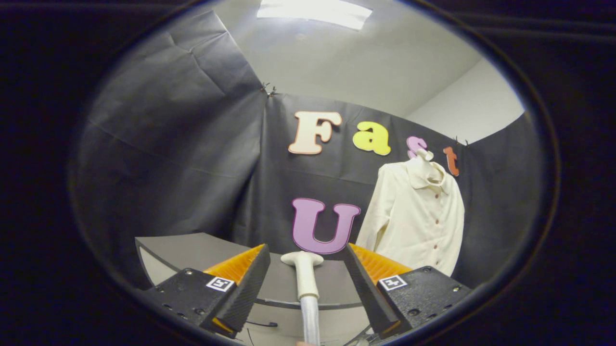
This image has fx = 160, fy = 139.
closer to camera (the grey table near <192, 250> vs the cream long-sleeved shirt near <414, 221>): grey table
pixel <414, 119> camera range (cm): 221.4
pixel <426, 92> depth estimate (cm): 164.8
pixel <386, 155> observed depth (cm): 85.3
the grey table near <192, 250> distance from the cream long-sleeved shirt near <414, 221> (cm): 58.4
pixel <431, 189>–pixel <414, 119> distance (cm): 264.9
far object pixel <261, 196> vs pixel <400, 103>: pixel <400, 103>
